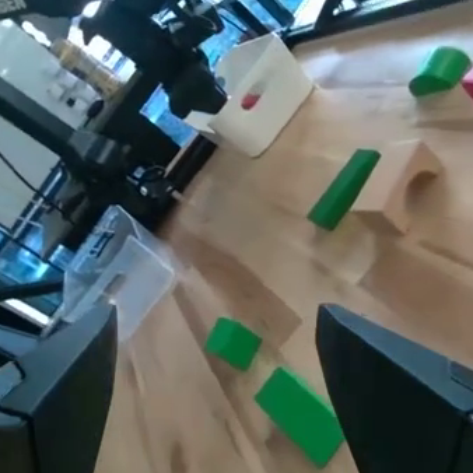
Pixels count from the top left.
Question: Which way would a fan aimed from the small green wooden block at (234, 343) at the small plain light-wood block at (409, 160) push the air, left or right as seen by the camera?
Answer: right

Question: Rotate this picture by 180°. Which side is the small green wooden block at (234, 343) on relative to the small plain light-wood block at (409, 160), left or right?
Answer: right

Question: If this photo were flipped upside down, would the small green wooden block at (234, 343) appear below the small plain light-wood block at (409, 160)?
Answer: no

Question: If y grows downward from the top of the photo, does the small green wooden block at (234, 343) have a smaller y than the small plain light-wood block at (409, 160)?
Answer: no

